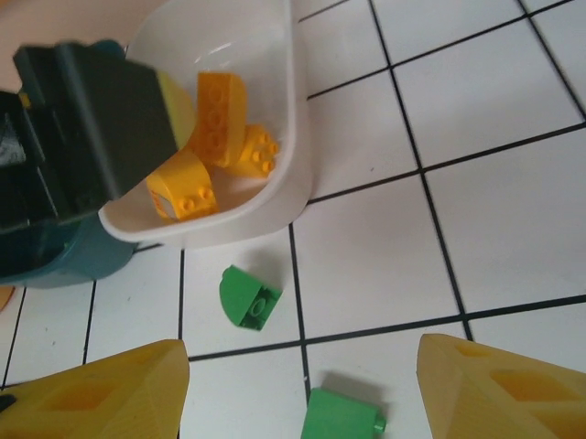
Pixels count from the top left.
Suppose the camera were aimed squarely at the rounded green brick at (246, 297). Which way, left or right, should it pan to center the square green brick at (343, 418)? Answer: right
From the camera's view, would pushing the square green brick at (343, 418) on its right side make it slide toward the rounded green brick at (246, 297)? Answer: yes
